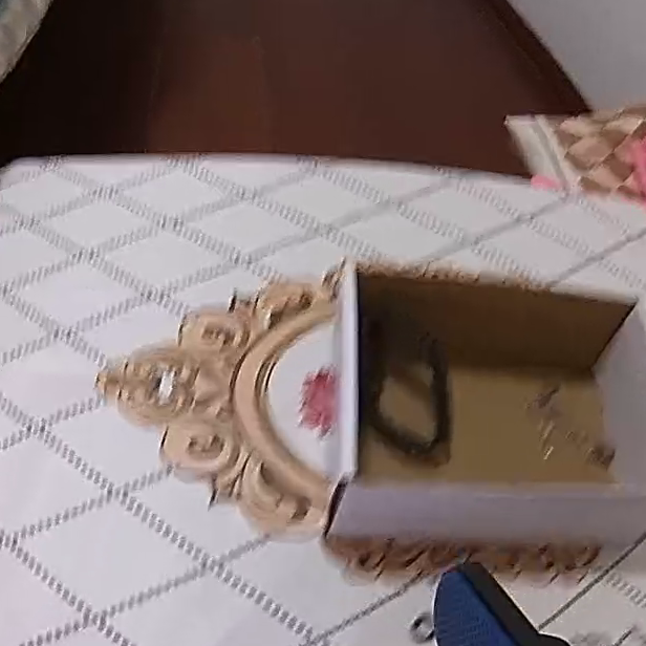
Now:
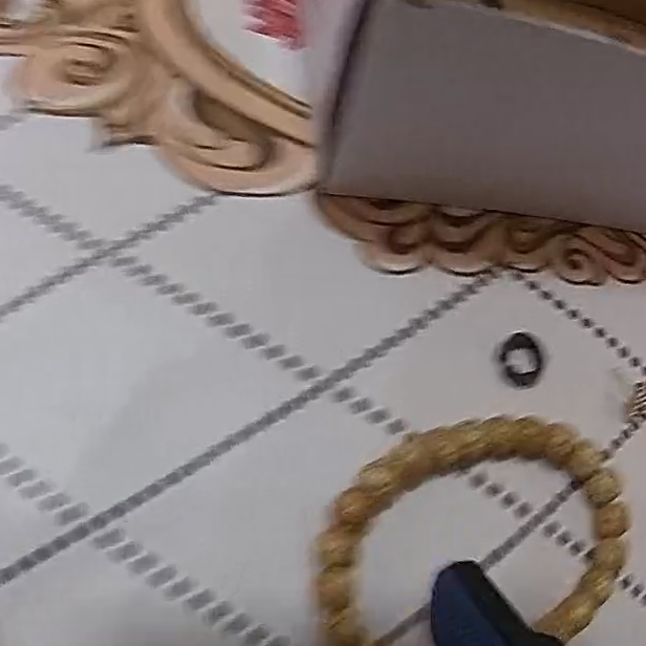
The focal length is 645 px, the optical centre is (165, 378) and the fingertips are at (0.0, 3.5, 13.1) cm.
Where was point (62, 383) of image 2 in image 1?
[185, 630]
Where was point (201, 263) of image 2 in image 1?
[260, 573]
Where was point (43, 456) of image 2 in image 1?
out of view
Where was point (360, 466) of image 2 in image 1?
out of view
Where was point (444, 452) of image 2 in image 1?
out of view
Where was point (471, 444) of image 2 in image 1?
out of view
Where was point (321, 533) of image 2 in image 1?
out of view
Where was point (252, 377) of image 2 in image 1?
[280, 634]
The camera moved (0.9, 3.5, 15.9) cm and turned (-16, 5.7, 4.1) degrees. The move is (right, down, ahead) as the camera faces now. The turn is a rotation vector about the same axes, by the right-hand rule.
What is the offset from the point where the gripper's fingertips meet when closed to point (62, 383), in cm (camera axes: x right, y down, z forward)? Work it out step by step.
Same point in image 1: (185, 630)
Lens distortion: significant, but it mostly cancels in the depth
With the camera's turn undone = (185, 630) rotated by (16, -5.7, -4.1) degrees = (132, 439)
Parallax in x = 132 − 62 = 70 px
Pixels from centre = 132 − 165 = -33 px
Depth = (focal length × move right − pixels from centre × move ahead) ÷ parallax = (645 × 0.9 − (-33) × 15.9) ÷ 70 = (580.5 − (-524.7)) ÷ 70 = 1105.2 ÷ 70 = 15.8 cm
Right of the camera = (x − centre x) × depth ÷ focal length = (62 − 165) × 15.8 ÷ 645 = -2.5 cm
Down from the camera = (y − centre y) × depth ÷ focal length = (383 − 378) × 15.8 ÷ 645 = 0.1 cm
From the fingertips = (right, down, depth) − fingertips = (-2.5, 0.1, 15.8) − (0.0, 3.5, 13.1) = (-2.5, -3.4, 2.7) cm
Between the fingers? no
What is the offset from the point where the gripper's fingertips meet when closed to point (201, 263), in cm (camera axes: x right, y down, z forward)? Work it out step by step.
Same point in image 1: (260, 573)
Lens distortion: too large to triangulate
Depth by eye ≈ 15.9 cm
Right of the camera = (x − centre x) × depth ÷ focal length = (201 − 165) × 15.9 ÷ 645 = 0.9 cm
Down from the camera = (y − centre y) × depth ÷ focal length = (263 − 378) × 15.9 ÷ 645 = -2.8 cm
From the fingertips = (right, down, depth) − fingertips = (0.9, -2.8, 15.9) − (0.0, 3.5, 13.1) = (0.9, -6.3, 2.8) cm
Between the fingers? no
